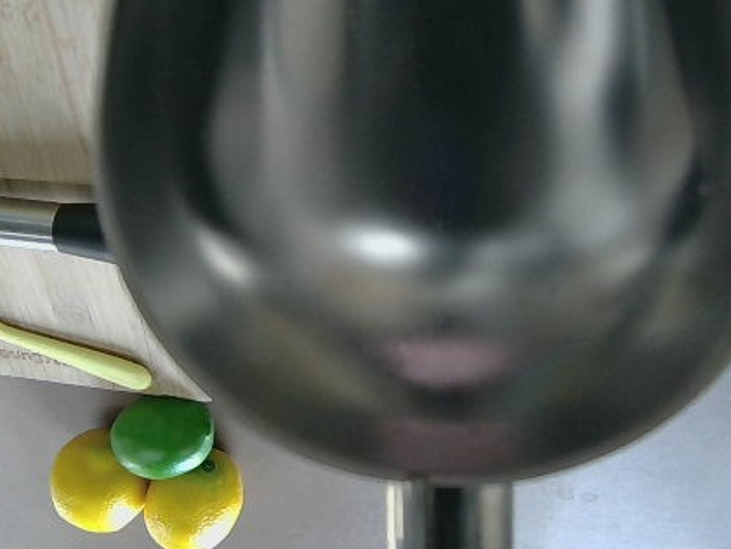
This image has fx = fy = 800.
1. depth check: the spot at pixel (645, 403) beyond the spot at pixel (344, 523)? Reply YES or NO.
NO
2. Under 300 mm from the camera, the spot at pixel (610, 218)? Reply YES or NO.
YES
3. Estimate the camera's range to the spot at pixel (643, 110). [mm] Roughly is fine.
about 142 mm
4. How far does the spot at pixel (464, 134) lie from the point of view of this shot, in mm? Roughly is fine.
about 134 mm
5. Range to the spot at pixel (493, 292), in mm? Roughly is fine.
about 134 mm
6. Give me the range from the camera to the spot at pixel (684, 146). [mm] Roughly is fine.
about 144 mm
